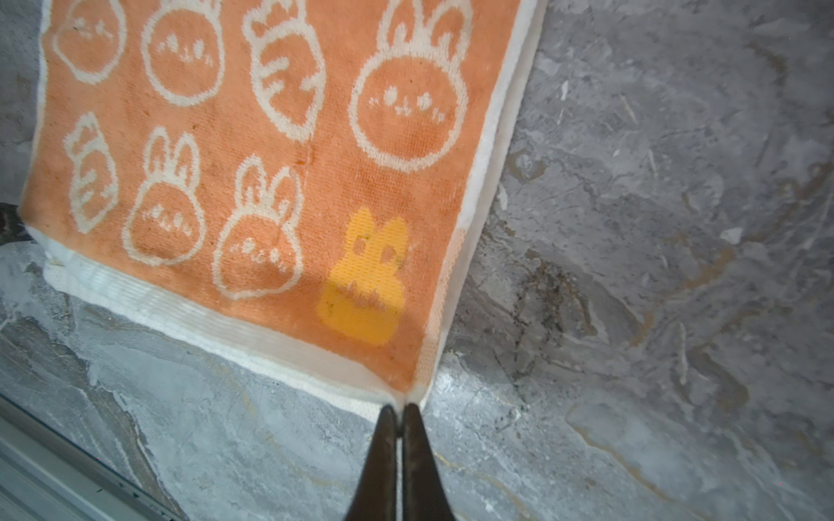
Input: how far from the orange towel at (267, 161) are the gripper tips right now
(a) 11.7 cm
(b) 78.0 cm
(c) 41.4 cm
(d) 22.0 cm
Output: (a)
